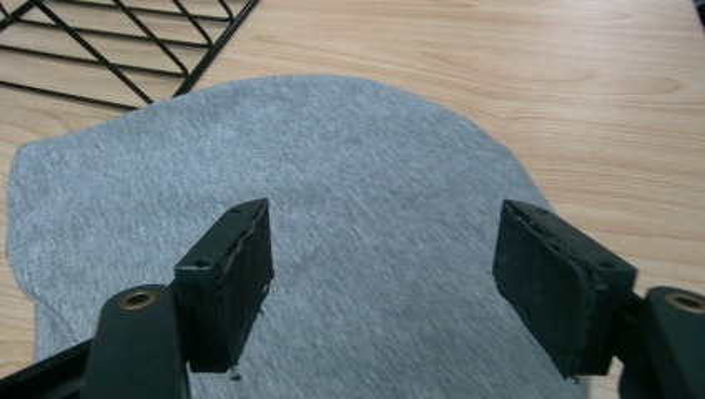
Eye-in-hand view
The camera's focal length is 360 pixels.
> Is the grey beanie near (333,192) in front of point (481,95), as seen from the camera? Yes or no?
Yes
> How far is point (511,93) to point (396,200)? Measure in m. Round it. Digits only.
0.10
